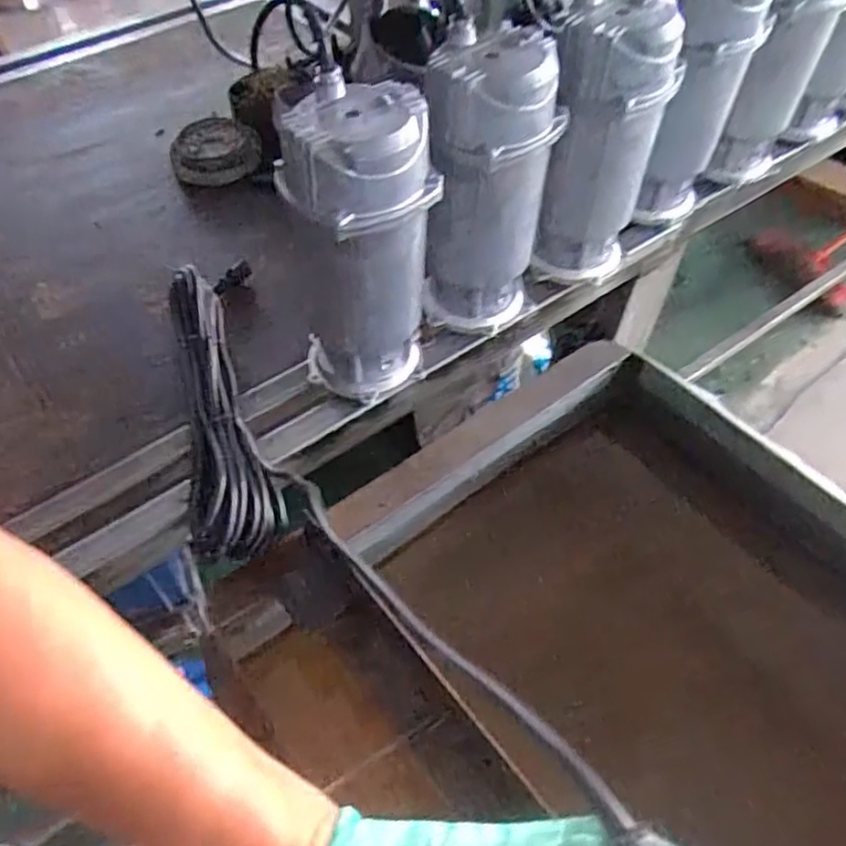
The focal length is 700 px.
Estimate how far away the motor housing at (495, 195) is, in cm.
74.1
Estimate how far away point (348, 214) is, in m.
0.628
